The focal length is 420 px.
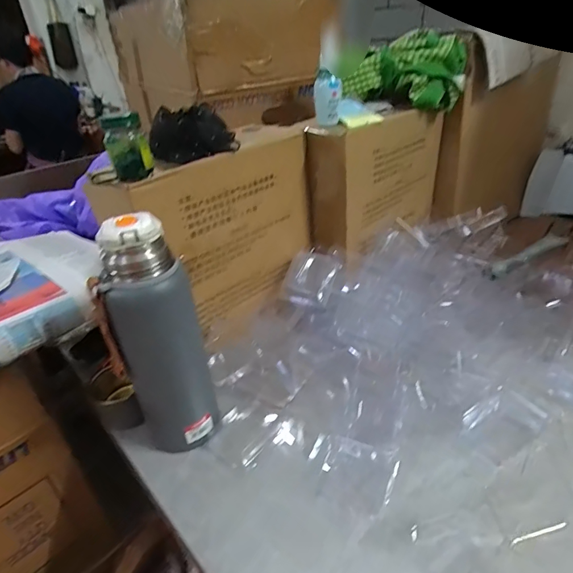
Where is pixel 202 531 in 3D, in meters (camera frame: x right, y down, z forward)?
(-0.080, 0.231, 0.392)

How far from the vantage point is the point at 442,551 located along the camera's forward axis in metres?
0.358

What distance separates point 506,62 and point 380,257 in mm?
402

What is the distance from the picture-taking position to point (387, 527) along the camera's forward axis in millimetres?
381

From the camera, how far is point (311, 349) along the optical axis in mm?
544

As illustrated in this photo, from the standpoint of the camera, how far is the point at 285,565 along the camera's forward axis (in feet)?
1.189

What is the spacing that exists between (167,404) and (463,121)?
0.667 m

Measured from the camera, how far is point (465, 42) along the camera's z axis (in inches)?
26.47

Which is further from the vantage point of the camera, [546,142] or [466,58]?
[546,142]

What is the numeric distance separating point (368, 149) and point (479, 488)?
1.492ft

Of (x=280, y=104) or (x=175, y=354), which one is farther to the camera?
(x=280, y=104)

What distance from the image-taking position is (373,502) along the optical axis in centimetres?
40.1

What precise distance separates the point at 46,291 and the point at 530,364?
58.7 cm

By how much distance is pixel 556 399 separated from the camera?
19.41 inches

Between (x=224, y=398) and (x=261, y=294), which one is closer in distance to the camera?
(x=224, y=398)

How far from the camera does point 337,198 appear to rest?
2.043 ft

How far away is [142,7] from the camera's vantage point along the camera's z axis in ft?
2.705

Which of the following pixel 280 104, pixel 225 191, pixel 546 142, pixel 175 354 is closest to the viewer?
pixel 175 354

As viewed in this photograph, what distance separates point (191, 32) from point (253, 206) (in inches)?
12.92

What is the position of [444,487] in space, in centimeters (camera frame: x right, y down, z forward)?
(15.6, 19.8, 41.0)

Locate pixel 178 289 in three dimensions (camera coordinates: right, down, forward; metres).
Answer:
(-0.103, 0.003, 0.396)

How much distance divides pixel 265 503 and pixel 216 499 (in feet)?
0.166

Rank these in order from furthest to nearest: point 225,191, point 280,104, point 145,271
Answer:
point 280,104 → point 225,191 → point 145,271
